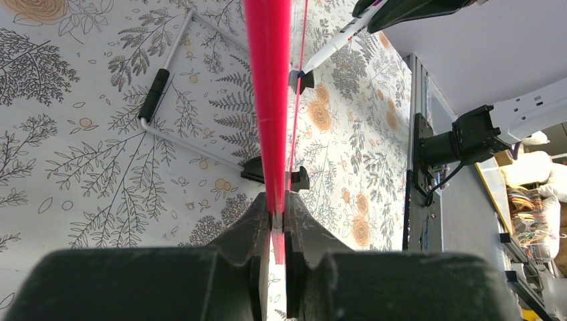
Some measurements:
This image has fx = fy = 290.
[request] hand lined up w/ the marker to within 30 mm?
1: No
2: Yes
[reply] 1
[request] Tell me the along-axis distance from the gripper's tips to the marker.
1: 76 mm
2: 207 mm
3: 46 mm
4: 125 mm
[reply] 4
